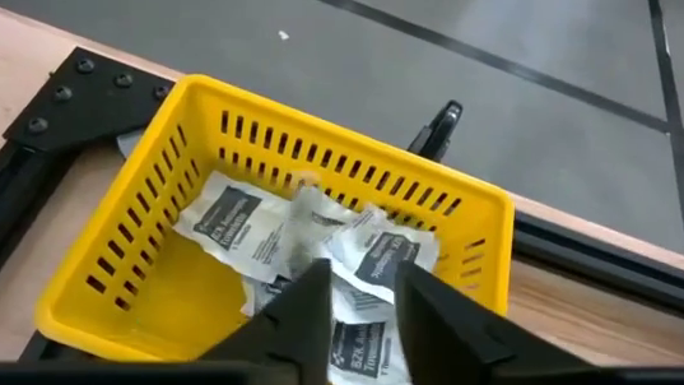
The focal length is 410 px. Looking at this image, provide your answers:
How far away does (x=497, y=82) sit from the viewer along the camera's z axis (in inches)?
64.40

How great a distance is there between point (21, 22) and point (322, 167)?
0.647ft

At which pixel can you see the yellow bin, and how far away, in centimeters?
[158, 283], 17.8 centimeters

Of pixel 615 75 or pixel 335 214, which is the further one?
pixel 615 75

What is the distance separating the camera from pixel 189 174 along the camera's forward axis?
0.190 meters

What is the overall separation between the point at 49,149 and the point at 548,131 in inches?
65.90

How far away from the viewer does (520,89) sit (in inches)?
64.83

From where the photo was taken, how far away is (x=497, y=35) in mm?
1778

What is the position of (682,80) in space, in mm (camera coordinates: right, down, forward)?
(1549, -506, 1955)

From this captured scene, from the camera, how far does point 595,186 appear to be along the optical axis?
1499mm

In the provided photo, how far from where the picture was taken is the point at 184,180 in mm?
185

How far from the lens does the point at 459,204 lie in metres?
0.188

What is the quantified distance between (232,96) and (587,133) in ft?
5.799

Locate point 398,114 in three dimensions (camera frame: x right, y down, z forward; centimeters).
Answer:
(19.0, -26.6, 143.4)

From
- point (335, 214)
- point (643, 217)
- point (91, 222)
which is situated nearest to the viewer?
point (91, 222)

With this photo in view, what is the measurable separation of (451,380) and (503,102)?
65.82 inches

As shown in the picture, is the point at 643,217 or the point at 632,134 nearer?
the point at 643,217

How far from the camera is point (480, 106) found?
155.0cm
